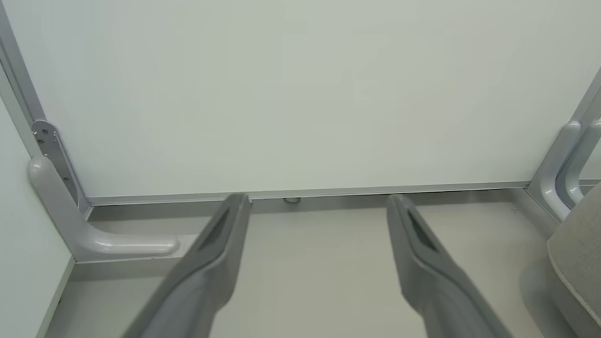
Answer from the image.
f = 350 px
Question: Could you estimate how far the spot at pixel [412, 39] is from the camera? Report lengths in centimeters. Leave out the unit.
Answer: 53.3

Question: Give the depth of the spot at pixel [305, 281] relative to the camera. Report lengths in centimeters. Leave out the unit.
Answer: 60.5

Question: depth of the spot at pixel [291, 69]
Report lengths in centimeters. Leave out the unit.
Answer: 53.3

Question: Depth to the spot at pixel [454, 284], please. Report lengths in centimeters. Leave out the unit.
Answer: 7.3

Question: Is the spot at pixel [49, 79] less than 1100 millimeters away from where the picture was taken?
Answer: yes

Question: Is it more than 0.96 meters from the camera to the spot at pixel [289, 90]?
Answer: no

